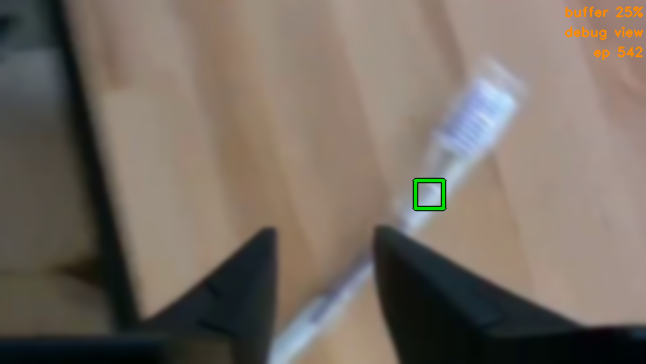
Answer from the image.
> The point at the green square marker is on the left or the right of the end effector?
Right
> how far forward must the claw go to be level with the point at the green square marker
6.8 cm
